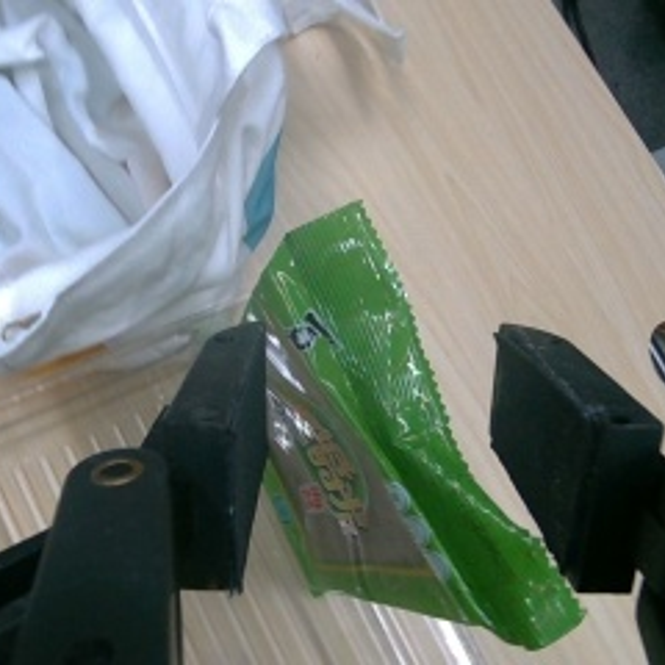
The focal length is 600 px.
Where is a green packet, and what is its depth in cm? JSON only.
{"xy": [367, 417], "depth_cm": 15.1}
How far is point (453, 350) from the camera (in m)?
0.326
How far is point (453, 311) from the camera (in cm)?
33.2
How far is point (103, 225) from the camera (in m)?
0.268
